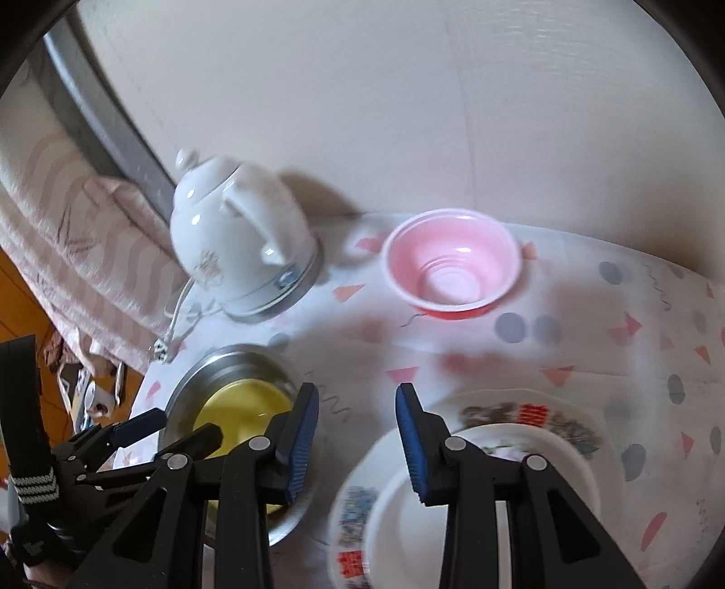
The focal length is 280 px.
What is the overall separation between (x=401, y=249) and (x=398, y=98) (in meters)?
0.16

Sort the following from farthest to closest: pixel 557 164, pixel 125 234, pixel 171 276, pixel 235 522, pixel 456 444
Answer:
pixel 171 276, pixel 125 234, pixel 557 164, pixel 456 444, pixel 235 522

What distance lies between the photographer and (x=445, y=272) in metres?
0.26

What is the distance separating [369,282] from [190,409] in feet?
0.73

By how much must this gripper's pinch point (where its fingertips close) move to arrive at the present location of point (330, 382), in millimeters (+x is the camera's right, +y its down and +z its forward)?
(-25, 23, 110)

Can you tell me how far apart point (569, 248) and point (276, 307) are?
342 millimetres

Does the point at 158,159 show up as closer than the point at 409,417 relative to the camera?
No

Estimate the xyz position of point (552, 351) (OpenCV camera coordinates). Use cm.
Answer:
(16.6, 3.1, 19.3)

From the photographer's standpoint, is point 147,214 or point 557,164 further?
point 147,214

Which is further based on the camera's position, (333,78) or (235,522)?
(333,78)

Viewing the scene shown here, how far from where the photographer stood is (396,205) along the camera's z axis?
1.088ft

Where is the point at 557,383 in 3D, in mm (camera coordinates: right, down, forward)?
(161, 55, 178)

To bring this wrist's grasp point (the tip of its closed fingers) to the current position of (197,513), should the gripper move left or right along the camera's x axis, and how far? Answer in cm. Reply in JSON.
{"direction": "left", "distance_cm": 4.5}

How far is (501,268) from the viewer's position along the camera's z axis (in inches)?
8.68

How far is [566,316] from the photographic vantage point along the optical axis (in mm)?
204

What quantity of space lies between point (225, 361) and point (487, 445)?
0.22m

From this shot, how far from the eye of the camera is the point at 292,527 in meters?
0.14

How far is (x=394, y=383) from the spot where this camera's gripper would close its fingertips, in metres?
0.10

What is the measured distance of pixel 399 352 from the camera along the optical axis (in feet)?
0.78

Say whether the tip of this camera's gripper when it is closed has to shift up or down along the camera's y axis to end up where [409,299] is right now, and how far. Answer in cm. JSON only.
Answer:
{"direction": "up", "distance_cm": 4.8}

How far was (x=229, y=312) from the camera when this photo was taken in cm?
31.1

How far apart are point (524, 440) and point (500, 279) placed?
0.14 metres

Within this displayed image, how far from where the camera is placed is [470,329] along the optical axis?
0.23 metres

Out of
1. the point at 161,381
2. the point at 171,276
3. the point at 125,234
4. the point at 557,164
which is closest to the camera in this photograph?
the point at 557,164

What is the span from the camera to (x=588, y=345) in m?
0.18

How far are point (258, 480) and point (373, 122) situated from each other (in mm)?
312

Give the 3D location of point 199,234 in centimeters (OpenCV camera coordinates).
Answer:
(-15.1, -7.7, 22.7)
